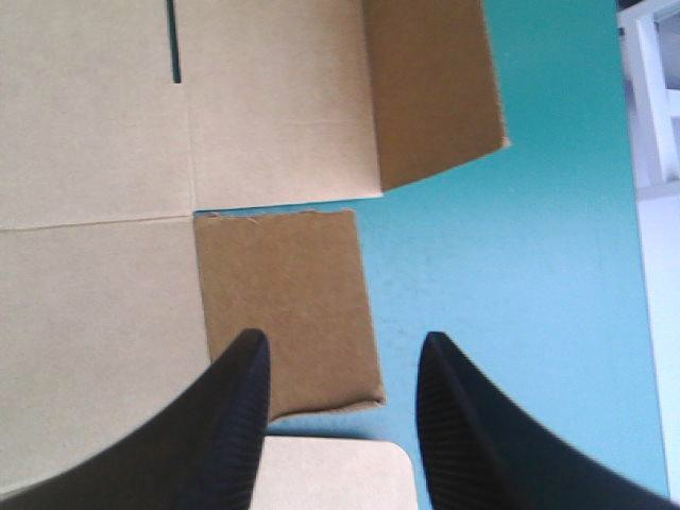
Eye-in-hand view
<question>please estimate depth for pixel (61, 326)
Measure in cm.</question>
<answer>about 21 centimetres</answer>
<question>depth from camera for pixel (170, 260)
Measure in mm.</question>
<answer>about 239 millimetres</answer>
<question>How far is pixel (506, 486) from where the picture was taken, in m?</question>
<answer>about 0.07 metres</answer>
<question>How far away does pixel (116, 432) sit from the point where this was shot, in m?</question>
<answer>about 0.22 metres</answer>
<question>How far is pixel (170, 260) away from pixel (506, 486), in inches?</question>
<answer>about 8 inches</answer>
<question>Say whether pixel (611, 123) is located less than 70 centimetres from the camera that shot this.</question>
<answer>yes</answer>
